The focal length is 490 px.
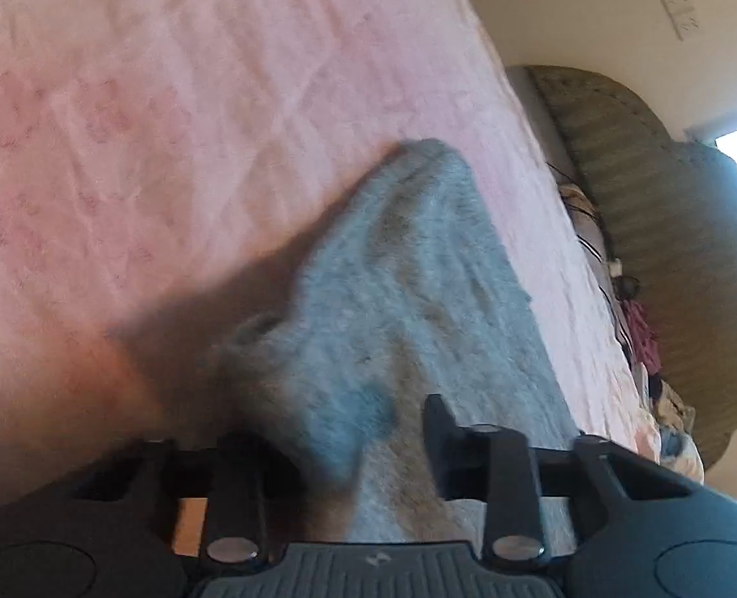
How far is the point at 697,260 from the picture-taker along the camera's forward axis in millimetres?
1369

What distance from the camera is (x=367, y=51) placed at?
0.27 metres

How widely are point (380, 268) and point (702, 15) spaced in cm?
148.5

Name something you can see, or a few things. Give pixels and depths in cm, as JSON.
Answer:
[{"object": "sweater", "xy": [397, 274], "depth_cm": 19.4}, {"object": "pink sheet", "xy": [91, 86], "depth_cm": 11.1}]

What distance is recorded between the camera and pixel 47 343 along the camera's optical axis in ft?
0.29

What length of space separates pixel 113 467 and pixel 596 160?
151.2 centimetres

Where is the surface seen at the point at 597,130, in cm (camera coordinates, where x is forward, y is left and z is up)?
(126.3, -67.8, 50.1)

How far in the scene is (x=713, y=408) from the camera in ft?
5.51

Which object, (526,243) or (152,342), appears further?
(526,243)

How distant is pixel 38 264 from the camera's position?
91mm

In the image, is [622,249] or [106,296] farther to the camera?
[622,249]

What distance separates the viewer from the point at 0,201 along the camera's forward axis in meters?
0.09

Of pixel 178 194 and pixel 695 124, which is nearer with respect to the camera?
pixel 178 194

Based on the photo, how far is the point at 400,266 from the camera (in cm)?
19.8

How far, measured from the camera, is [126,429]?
0.329ft

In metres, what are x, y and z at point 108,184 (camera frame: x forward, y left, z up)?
(0.111, 0.068, 0.030)

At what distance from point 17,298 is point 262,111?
118 mm

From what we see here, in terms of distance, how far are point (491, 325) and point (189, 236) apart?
0.17 meters
